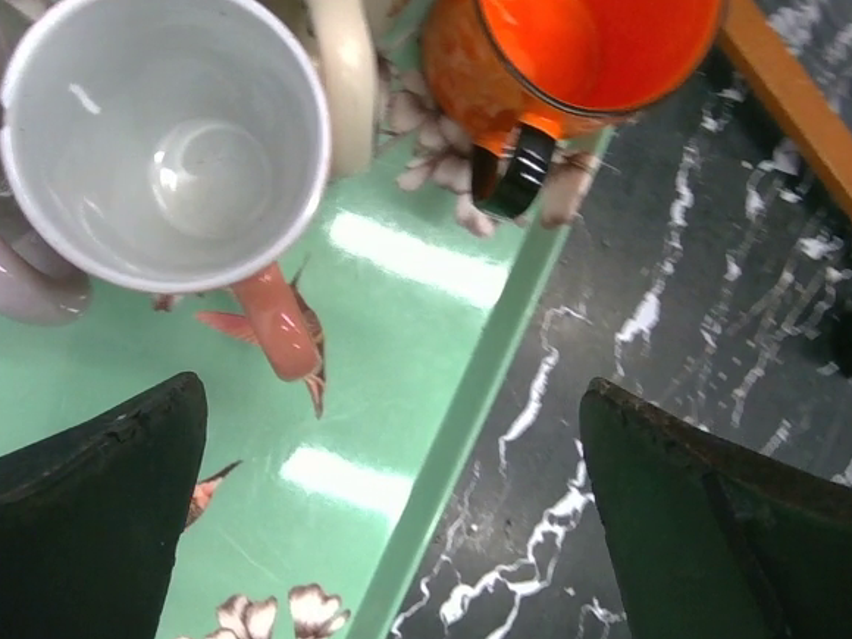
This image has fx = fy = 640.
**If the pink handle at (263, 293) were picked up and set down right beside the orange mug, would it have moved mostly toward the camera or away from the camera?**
away from the camera

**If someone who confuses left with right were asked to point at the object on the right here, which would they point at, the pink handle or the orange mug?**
the pink handle

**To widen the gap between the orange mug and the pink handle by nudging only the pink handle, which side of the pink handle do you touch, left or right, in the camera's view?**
right

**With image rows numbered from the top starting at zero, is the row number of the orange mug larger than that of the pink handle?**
no

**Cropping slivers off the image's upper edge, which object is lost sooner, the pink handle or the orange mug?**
the orange mug

